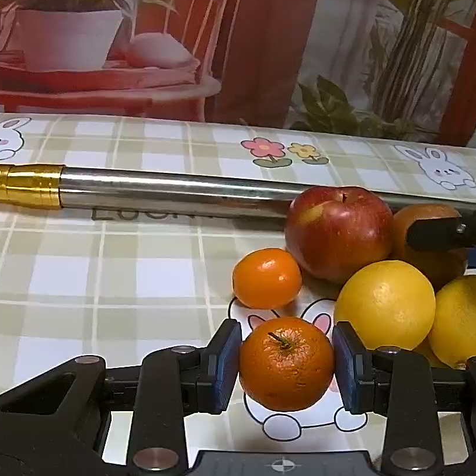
[request] If this image were projected onto a thin screen and watched from in front of the screen, would the brownish-red fruit seen at (439, 266) appear to the left or right of the red apple?
[reply] Right
[request] Along the camera's left-right direction, which way would the tangerine seen at (287, 358) have to move to get closer to the brownish-red fruit seen at (439, 266): left or right?
[reply] Right
[request] Say the red apple is blown rightward. Does it drift toward the middle or the edge of the image?
[reply] The edge
[request] Were the photo printed and hung upside down on a wall, which of the red apple or the tangerine seen at (287, 358) would be seen nearer the floor?
[reply] The red apple
